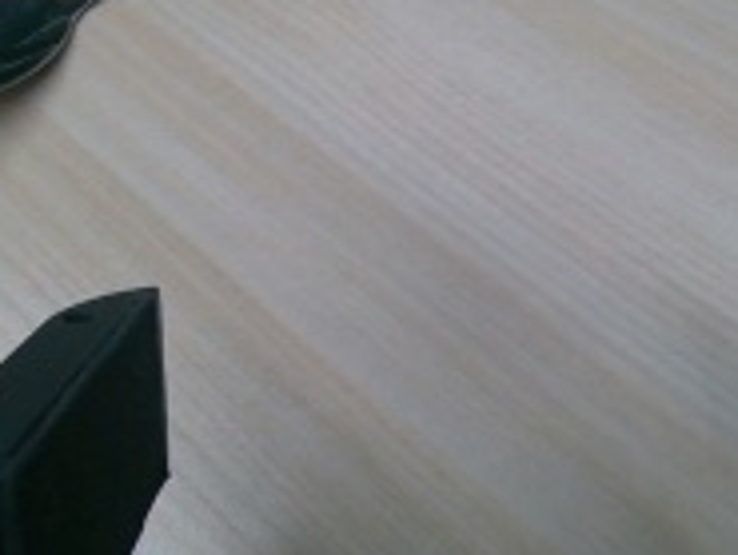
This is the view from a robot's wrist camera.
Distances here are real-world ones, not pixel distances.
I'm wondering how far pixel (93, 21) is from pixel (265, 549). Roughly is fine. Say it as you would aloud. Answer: One hundred eleven millimetres
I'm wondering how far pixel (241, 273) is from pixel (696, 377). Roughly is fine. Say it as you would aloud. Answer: Seventy-three millimetres
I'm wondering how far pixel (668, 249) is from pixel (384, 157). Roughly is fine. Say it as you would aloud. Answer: Fifty millimetres
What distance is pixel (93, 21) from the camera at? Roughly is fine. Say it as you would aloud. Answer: One hundred seventy-five millimetres
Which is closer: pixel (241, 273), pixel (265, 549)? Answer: Pixel (265, 549)
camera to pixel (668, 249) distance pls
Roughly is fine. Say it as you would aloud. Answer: One hundred thirty-eight millimetres
